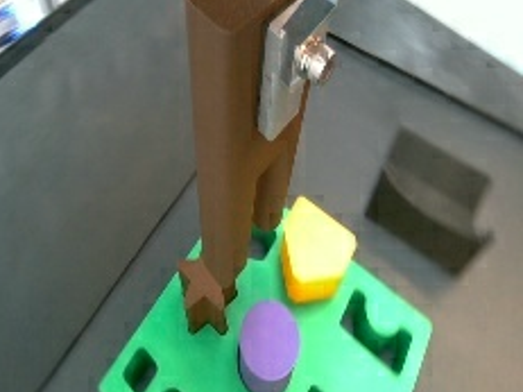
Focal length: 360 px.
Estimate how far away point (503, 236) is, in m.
0.442
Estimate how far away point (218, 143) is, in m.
0.150
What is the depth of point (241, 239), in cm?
20.8
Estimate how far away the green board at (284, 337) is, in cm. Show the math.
True size ≈ 28.6 cm
Edge pixels: (132, 337), (429, 337)
Apparent size = 429 - 132 = 297 px
Distance from the camera = focal length * true size / apparent size = 360 * 28.6 / 297 = 34.7 cm
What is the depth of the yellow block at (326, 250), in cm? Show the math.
True size ≈ 6.5 cm
Edge pixels: (284, 250), (354, 250)
Apparent size = 354 - 284 = 70 px
Distance from the camera = focal length * true size / apparent size = 360 * 6.5 / 70 = 33.4 cm
